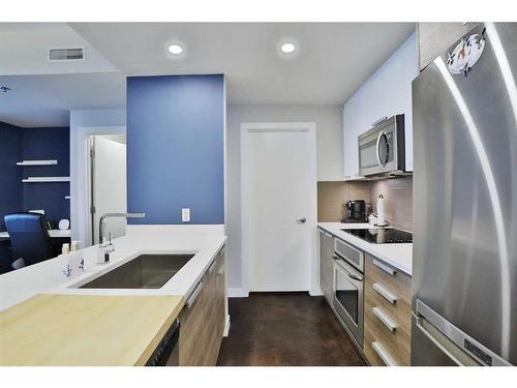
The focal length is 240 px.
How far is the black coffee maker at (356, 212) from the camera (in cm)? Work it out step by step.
Endpoints: (341, 220), (367, 220)
Actual span ≈ 31.5 cm
Span in the image = 367 − 341 = 26 px
Distance from the camera = focal length × actual span / span in the image = 240 × 31.5 / 26 = 290.8 cm
